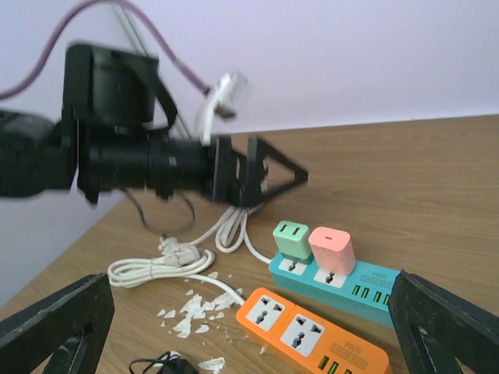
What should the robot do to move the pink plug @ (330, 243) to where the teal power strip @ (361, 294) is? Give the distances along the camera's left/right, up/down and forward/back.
3.0 centimetres right / 5.0 centimetres down / 0.9 centimetres back
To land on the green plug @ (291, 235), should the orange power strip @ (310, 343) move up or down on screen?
up
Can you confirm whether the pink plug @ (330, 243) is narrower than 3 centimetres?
no
